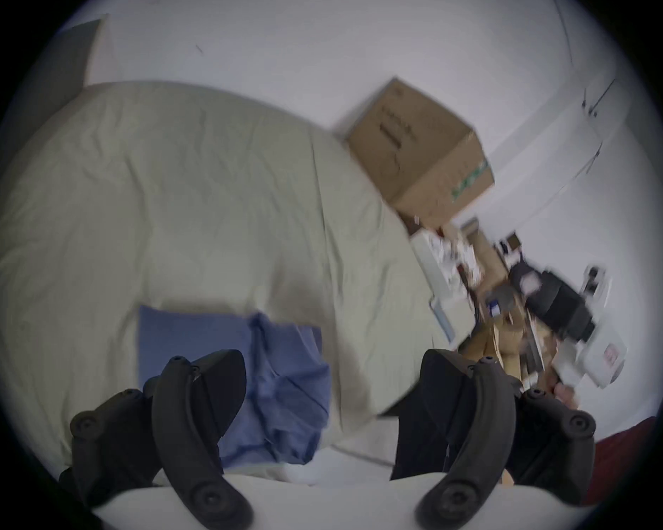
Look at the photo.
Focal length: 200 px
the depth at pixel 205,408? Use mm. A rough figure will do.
50 millimetres
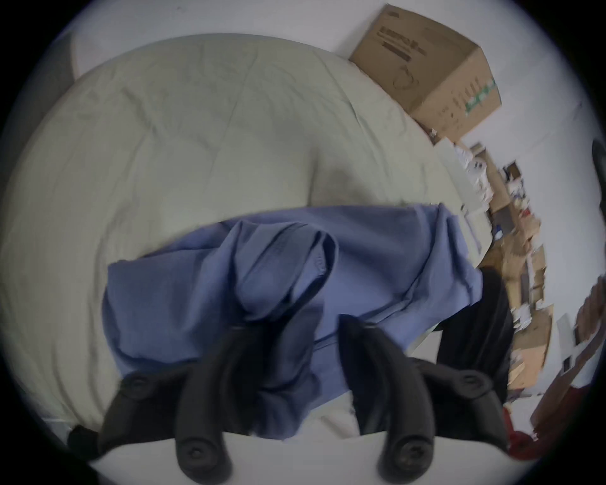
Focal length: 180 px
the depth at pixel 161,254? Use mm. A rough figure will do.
108 millimetres
